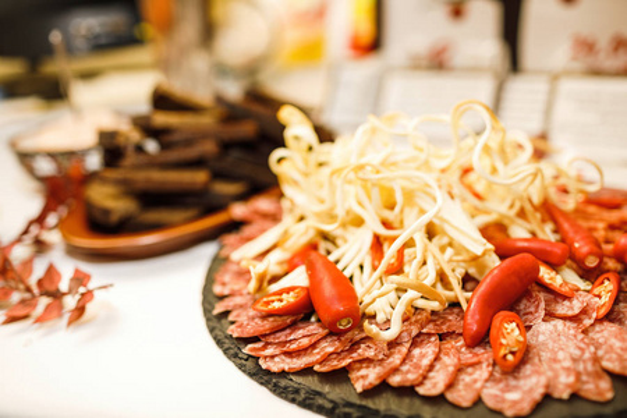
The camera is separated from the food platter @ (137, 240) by 19.6 in.
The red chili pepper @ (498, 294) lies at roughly 14.2 in from the camera.
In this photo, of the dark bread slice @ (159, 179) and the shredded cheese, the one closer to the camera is the shredded cheese.
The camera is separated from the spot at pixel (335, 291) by 14.5 in.
